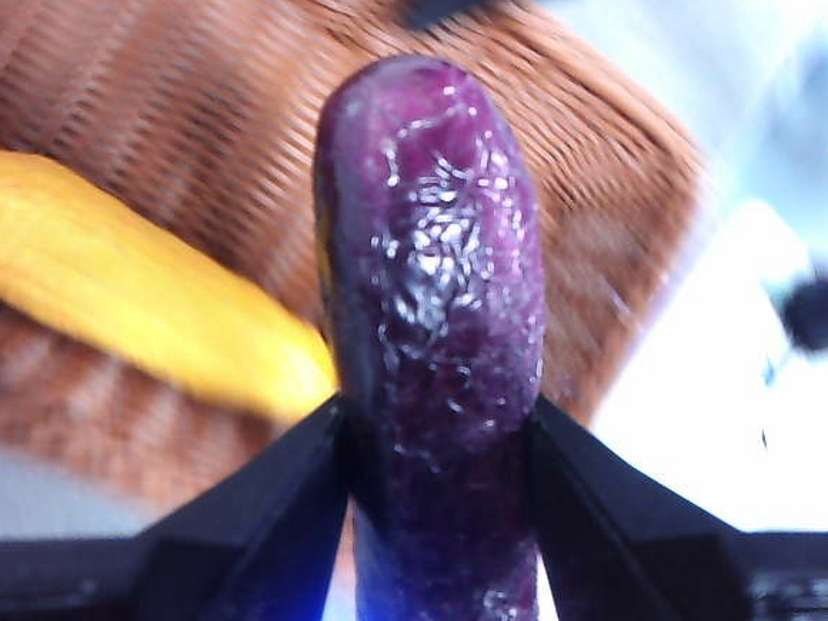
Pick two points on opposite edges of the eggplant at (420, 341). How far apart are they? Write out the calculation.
Physical size ≈ 3.3 cm
Opposite edges: (334, 349), (543, 331)
Size in the image = √((543 - 334)² + (349 - 331)²) = 210 px
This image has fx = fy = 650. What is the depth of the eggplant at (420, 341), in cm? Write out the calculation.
Depth = focal length × physical size / size in the image = 650 × 3.3 / 210 = 10.2 cm
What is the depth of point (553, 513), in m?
0.089
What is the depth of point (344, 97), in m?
0.097
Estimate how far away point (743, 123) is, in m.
0.493
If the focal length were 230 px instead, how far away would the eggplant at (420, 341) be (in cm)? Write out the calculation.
Depth = focal length × physical size / size in the image = 230 × 3.3 / 210 = 3.6 cm
